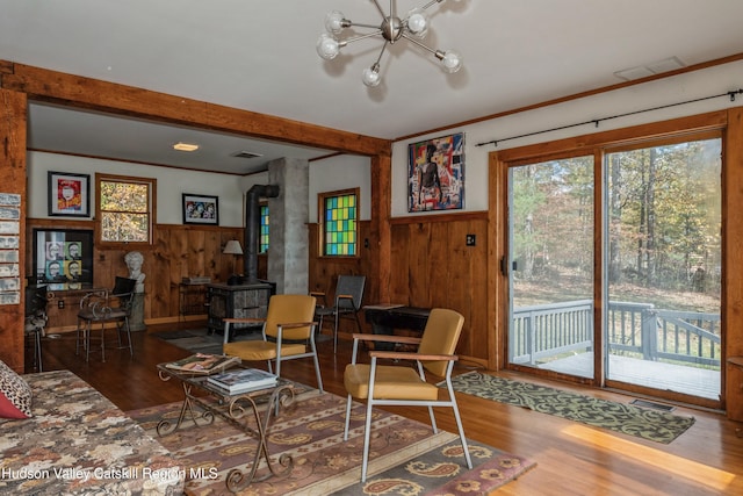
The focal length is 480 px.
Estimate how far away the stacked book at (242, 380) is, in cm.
248.8
